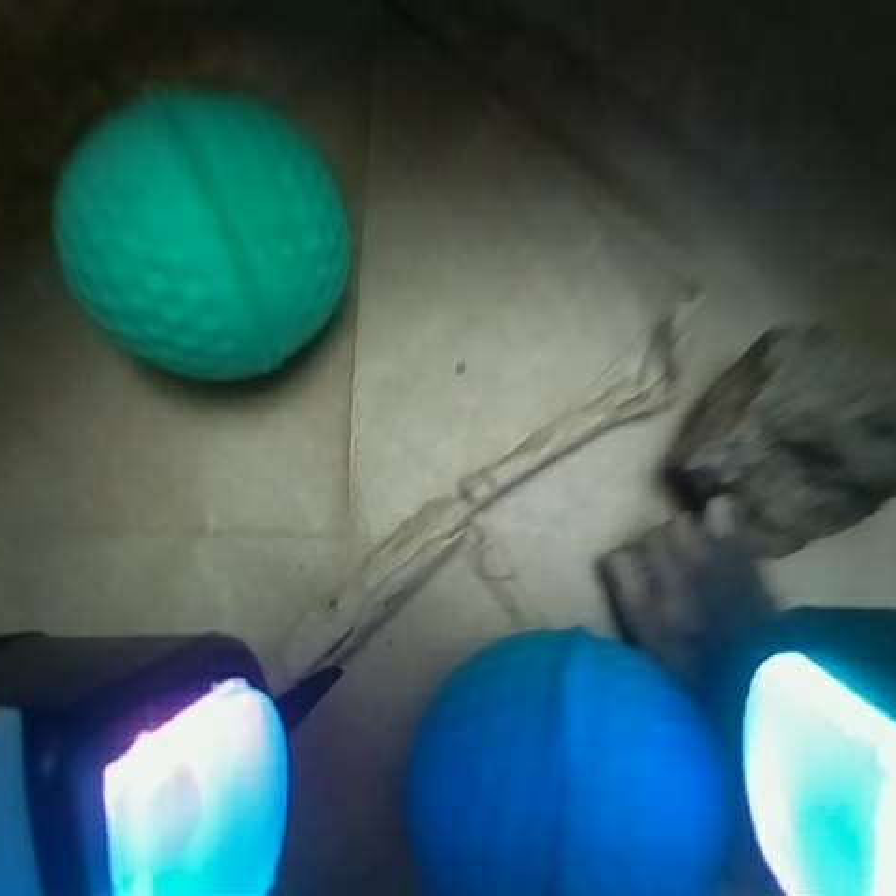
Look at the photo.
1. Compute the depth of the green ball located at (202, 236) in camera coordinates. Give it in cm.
about 7.4 cm
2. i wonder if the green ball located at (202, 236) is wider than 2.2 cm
yes
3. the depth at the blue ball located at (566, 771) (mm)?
about 64 mm
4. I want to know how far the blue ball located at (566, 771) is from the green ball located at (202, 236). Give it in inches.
about 2.9 in
